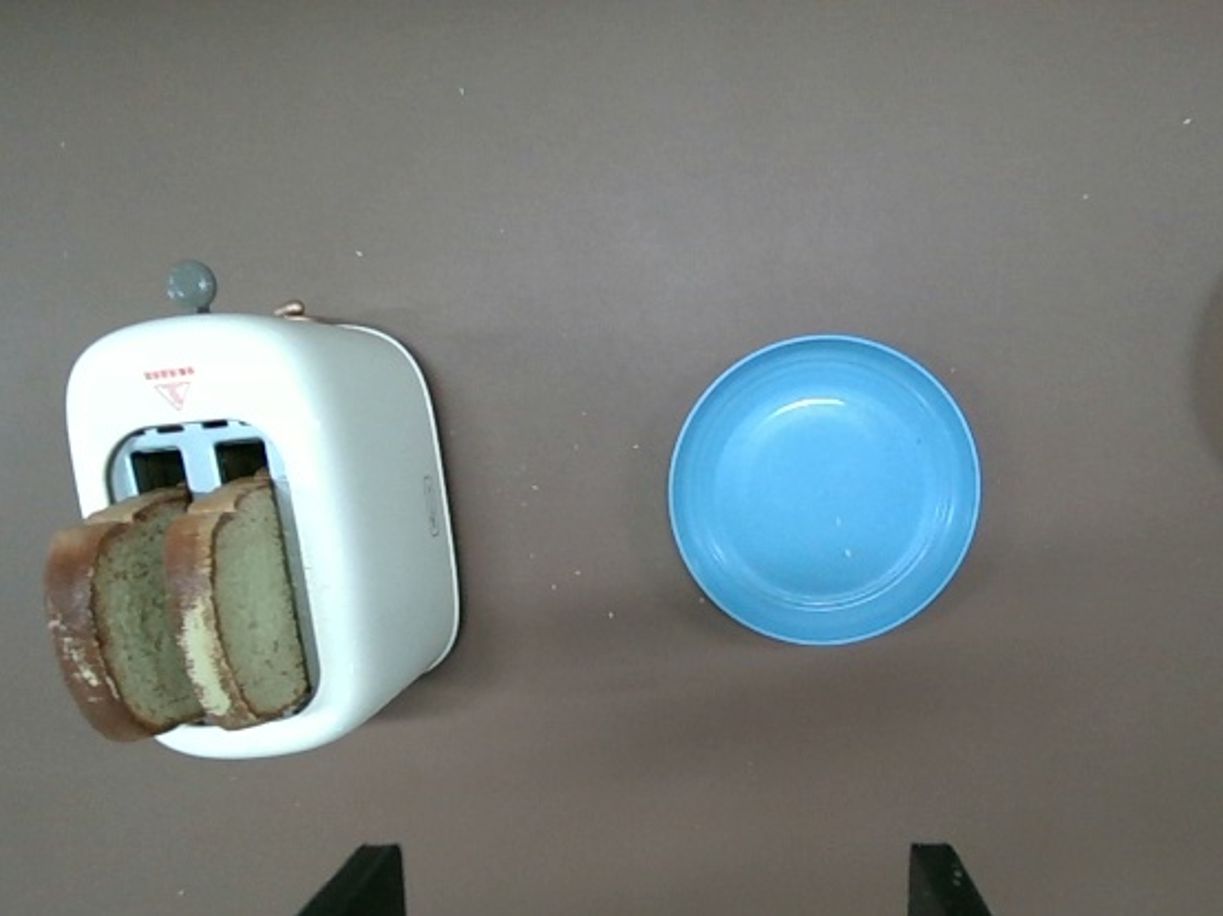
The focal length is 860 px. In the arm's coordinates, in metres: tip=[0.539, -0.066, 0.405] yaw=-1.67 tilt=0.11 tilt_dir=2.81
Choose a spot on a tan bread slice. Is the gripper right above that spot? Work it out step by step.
Tan bread slice: at (104, 579)
Where the gripper would land: (712, 516)
Error right in the picture ≈ -0.249 m
Error up in the picture ≈ 0.012 m (as if seen from straight overhead; perspective puts the point's pixel below the landing spot)
Picture right, in the arm's axes = (cos(yaw), sin(yaw)) = (cos(-1.67), sin(-1.67)) = (-0.099, -0.995)
Picture up, in the arm's axes = (-sin(yaw), cos(yaw)) = (0.995, -0.099)
Move = error right × picture right + error up × picture up = -0.249 × (-0.099, -0.995) + 0.012 × (0.995, -0.099) = (0.037, 0.247) m
Goal = tip + move = (0.539, -0.066) + (0.037, 0.247) = (0.576, 0.181) m
Distance to move = √(0.037² + 0.247²) = 0.250 m
Lined up (within 0.02 m)? 0.250 ≥ 0.02, so no
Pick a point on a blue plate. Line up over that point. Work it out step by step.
Blue plate: at (826, 473)
Where the gripper would land: (712, 516)
Error right in the picture ≈ 0.075 m
Error up in the picture ≈ 0.027 m
Picture right, in the arm's axes = (cos(yaw), sin(yaw)) = (cos(-1.67), sin(-1.67)) = (-0.099, -0.995)
Picture up, in the arm's axes = (-sin(yaw), cos(yaw)) = (0.995, -0.099)
Move = error right × picture right + error up × picture up = 0.075 × (-0.099, -0.995) + 0.027 × (0.995, -0.099) = (0.019, -0.077) m
Goal = tip + move = (0.539, -0.066) + (0.019, -0.077) = (0.558, -0.143) m
Distance to move = √(0.019² + (-0.077)²) = 0.079 m
Lined up before the move (within 0.02 m)? 0.079 ≥ 0.02, so no
